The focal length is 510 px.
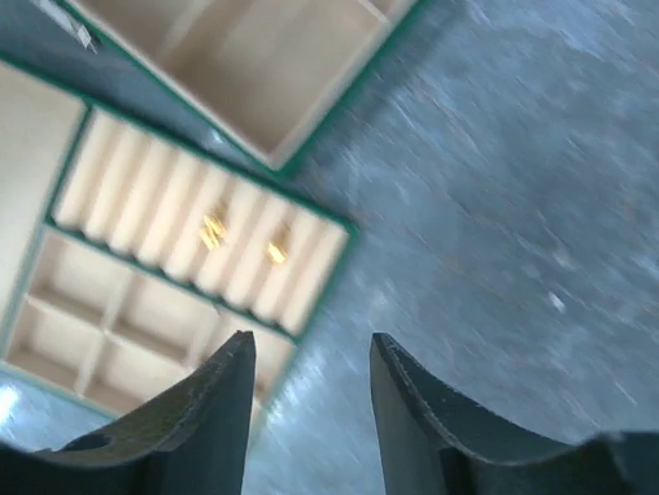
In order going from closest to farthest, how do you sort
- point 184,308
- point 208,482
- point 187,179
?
point 208,482 < point 187,179 < point 184,308

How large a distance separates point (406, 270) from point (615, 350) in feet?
0.421

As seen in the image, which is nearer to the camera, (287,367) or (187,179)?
(187,179)

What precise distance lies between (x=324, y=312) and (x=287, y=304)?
0.097ft

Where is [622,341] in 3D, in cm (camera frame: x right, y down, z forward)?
(16.6, 5.3, 28.7)

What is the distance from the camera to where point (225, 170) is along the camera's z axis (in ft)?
0.839

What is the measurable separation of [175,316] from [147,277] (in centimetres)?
2.7

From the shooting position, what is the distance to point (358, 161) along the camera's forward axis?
27.4 cm

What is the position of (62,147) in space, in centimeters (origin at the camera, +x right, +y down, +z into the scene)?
(-14.2, -5.3, 26.8)

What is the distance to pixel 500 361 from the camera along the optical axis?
28.9 cm

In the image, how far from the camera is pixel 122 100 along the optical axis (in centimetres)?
27.0

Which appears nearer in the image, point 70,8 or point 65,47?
point 70,8

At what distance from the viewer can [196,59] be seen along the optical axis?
0.262m

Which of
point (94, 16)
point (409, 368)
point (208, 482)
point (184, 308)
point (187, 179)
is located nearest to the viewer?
point (208, 482)

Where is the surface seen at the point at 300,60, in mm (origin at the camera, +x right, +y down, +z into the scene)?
(-15, -94, 262)

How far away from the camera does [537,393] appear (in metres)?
0.292

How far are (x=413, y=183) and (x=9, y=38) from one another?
0.741 ft

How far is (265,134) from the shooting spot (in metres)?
0.267

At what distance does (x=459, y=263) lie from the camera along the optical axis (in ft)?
0.923

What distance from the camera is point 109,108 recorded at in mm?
251

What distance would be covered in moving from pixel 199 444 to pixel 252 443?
0.235 metres

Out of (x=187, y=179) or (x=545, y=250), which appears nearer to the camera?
(x=187, y=179)

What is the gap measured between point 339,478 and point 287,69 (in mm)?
235
